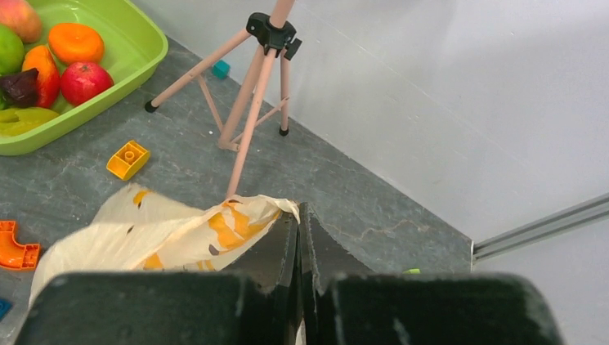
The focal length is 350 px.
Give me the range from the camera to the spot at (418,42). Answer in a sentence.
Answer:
Along the camera's viewing axis, the spot at (418,42) is 22.2 in out.
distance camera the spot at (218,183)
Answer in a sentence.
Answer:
Measured from the camera, the spot at (218,183) is 25.0 in away.
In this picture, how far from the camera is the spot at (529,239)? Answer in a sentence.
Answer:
The depth of the spot at (529,239) is 29.2 in.
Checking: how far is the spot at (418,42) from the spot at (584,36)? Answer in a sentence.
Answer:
The 3D distance between the spot at (418,42) and the spot at (584,36) comes to 8.6 in.
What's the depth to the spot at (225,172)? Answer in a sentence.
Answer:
The range from the camera to the spot at (225,172) is 25.6 in.
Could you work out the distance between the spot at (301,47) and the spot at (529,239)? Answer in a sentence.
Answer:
The distance of the spot at (301,47) from the spot at (529,239) is about 24.2 in.
